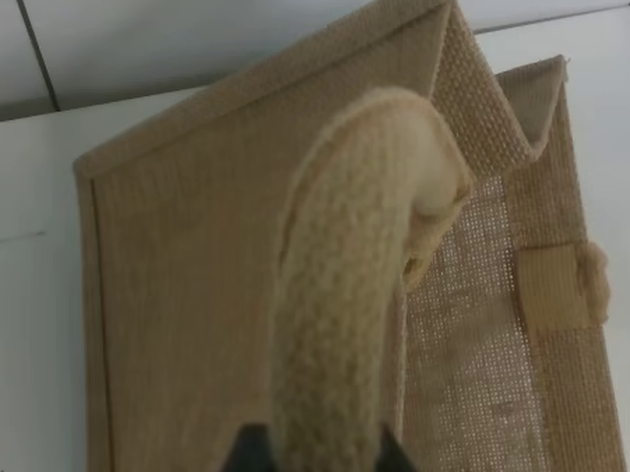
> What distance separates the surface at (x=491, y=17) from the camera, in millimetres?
586 mm or so.
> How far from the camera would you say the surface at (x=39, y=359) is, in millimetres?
494 mm.
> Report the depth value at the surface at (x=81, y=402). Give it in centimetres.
Depth: 49 cm.
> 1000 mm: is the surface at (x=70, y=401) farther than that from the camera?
Nope.
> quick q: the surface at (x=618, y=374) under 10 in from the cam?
Nope.
